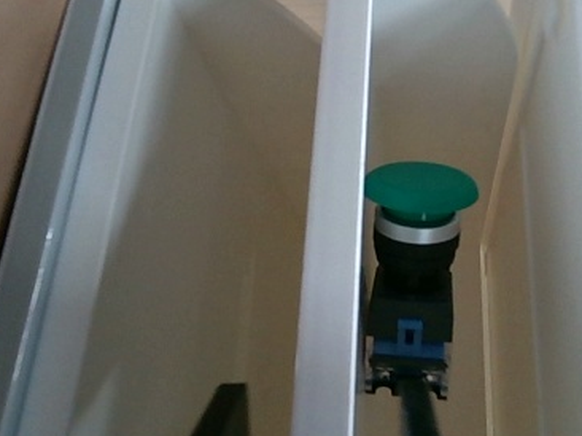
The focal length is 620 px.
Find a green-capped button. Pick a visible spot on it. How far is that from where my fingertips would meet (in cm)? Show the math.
Where the fingertips would meet: at (325, 416), depth ~ 16.4 cm
Green-capped button: at (420, 193), depth ~ 20.0 cm
Ahead = object depth - fingertip depth = 20.0 - 16.4 = 3.6 cm
Right of the fingertips ~ 2.9 cm
Down from the fingertips ~ -5.9 cm
Total distance = sqrt(ahead**2 + right**2 + down**2) = sqrt(3.6**2 + 2.9**2 + (-5.9)**2) = 7.5 cm
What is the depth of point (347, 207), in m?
0.14
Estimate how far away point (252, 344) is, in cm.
26.6
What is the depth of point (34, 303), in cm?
14.8
